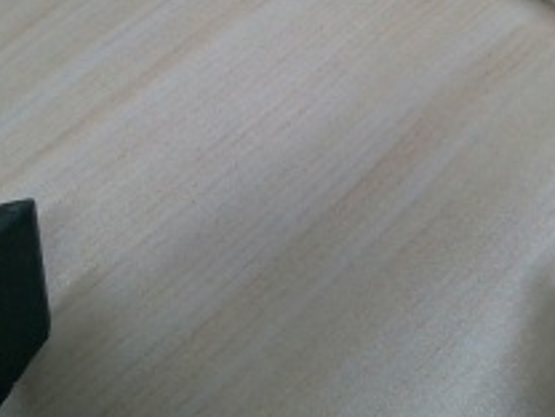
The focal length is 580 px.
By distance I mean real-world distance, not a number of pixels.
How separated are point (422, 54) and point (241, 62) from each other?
0.04m

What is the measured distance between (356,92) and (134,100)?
0.148 feet

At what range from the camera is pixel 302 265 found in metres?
0.10

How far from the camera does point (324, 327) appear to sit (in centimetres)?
9.8

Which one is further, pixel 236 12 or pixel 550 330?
pixel 236 12

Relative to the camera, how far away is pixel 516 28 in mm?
125

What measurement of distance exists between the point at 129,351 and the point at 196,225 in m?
0.02

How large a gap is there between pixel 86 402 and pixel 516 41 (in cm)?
11.0

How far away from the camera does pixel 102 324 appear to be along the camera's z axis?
3.86 inches

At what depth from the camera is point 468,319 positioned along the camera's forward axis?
3.89 inches

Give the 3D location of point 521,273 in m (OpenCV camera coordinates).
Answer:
(0.043, 0.011, 0.102)

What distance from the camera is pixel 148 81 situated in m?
0.12

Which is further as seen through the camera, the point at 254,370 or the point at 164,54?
the point at 164,54

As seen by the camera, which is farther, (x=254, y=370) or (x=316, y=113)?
(x=316, y=113)

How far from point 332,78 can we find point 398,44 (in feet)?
0.06

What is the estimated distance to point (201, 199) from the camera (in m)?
0.11

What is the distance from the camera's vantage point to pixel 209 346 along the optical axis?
0.317ft

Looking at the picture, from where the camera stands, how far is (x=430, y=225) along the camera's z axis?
0.11 m

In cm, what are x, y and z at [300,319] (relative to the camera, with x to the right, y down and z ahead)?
(0.4, 1.9, 9.9)

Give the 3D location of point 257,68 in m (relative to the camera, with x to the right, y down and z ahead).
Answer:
(-0.004, -0.029, 0.120)
